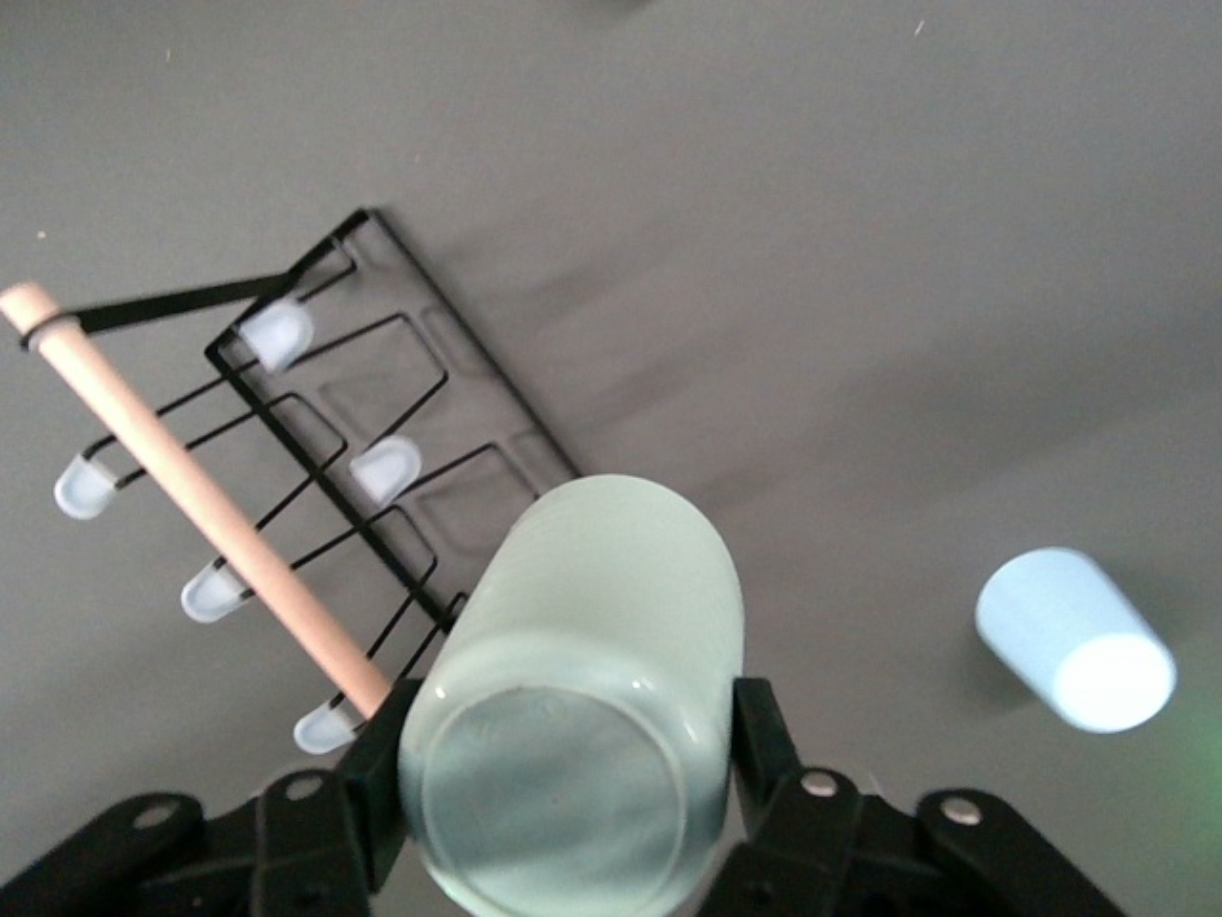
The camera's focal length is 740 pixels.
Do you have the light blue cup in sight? yes
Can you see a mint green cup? yes
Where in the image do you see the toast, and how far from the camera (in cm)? not visible
